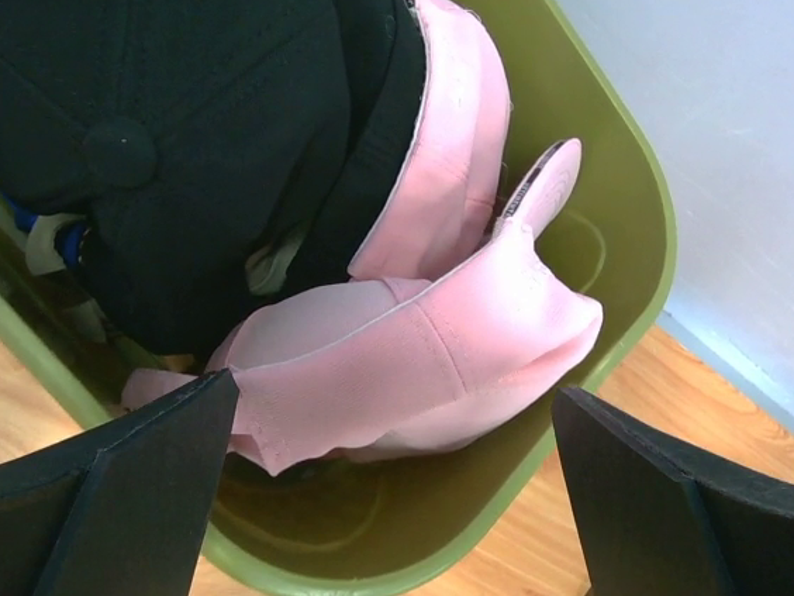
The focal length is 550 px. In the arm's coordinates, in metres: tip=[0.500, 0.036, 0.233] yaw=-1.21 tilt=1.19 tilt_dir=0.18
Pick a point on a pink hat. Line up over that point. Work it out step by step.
Pink hat: pixel (372, 369)
Spot straight below the gripper: (384, 395)
Gap right in the image ≈ -0.004 m
Gap up in the image ≈ 0.006 m
Image right, in the arm's axes = (cos(yaw), sin(yaw)) = (cos(-1.21), sin(-1.21)) = (0.353, -0.936)
Image up, in the arm's axes = (-sin(yaw), cos(yaw)) = (0.936, 0.353)
Move = gap right × image right + gap up × image up = -0.004 × (0.353, -0.936) + 0.006 × (0.936, 0.353) = (0.004, 0.006) m
New position = tip + move = (0.500, 0.036) + (0.004, 0.006) = (0.504, 0.042) m
Length of the move = √(0.004² + 0.006²) = 0.007 m
Lined up before moving (within 0.02 m)? 0.007 < 0.02, so yes
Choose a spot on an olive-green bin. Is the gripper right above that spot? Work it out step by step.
Olive-green bin: pixel (347, 534)
Spot straight below the gripper: (384, 395)
Gap right in the image ≈ 0.024 m (measured parallel to the ground, though from here the point appears left of the landing spot)
Gap up in the image ≈ -0.046 m
Image right, in the arm's axes = (cos(yaw), sin(yaw)) = (cos(-1.21), sin(-1.21)) = (0.353, -0.936)
Image up, in the arm's axes = (-sin(yaw), cos(yaw)) = (0.936, 0.353)
Move = gap right × image right + gap up × image up = 0.024 × (0.353, -0.936) + (-0.046) × (0.936, 0.353) = (-0.035, -0.039) m
New position = tip + move = (0.500, 0.036) + (-0.035, -0.039) = (0.465, -0.003) m
Length of the move = √((-0.035)² + (-0.039)²) = 0.052 m
Lined up (within 0.02 m)? 0.052 ≥ 0.02, so no
